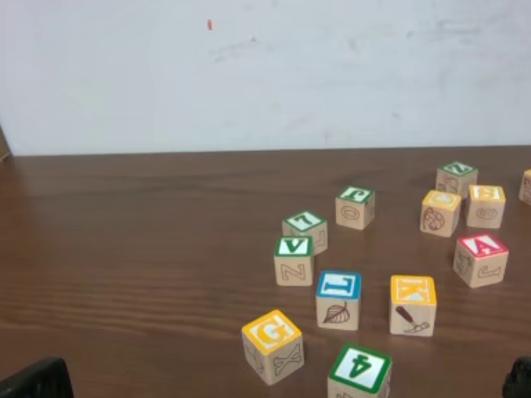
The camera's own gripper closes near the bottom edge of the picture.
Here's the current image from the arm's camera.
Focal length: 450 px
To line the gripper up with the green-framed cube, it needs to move four centimetres to the right.
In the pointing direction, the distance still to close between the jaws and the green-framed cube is twelve centimetres.
